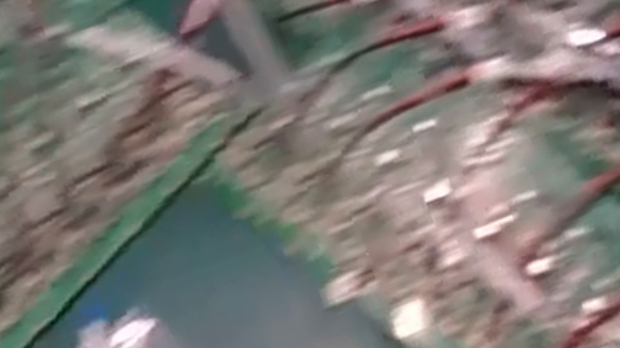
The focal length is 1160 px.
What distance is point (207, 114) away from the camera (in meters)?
0.421

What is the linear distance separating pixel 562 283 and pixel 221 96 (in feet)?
0.454

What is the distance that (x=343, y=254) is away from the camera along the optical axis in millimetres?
393

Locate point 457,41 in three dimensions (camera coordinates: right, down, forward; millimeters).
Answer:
(53, -48, 417)

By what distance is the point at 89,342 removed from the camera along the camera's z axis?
38.8 cm

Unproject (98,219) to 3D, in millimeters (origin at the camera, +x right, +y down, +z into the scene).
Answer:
(-73, 16, 408)

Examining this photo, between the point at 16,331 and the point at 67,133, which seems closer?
the point at 16,331

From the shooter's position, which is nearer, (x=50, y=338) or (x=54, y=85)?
(x=50, y=338)

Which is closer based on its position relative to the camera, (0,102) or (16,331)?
(16,331)

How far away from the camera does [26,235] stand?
1.329ft

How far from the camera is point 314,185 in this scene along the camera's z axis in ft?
1.329

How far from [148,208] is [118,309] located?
3.8 centimetres

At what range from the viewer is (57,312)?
39.2 cm

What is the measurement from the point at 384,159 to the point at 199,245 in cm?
7.1

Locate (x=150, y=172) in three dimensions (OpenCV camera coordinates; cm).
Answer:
(-5.6, 0.0, 41.5)

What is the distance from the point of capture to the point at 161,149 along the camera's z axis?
419 mm

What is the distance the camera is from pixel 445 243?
392 mm

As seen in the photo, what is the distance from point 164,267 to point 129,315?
0.020 meters

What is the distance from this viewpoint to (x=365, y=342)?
383 millimetres

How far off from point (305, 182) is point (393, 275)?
46mm

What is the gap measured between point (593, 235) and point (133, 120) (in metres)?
0.169
